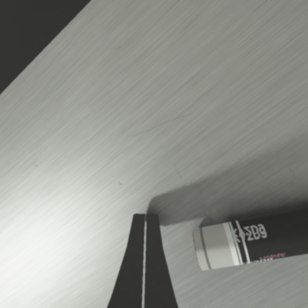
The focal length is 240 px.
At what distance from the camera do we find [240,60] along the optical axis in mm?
85

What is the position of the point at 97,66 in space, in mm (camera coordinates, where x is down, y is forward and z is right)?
(-34, 94, -22)

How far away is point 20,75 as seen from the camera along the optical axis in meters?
0.099

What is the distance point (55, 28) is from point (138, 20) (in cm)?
3.6

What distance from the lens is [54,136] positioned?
10.0 centimetres

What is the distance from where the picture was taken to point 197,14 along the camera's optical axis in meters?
0.086

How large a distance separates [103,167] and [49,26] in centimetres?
6.2

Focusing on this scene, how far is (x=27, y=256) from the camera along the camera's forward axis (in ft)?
0.357

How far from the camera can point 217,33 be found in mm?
85

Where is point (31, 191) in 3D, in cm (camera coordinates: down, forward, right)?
(1.6, 10.5, -5.4)

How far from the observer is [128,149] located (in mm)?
95

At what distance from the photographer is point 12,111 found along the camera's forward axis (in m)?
0.102

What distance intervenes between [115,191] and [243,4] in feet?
0.272

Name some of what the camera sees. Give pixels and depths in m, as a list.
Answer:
- battery (276,235): 0.077 m

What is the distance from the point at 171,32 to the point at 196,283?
98 mm
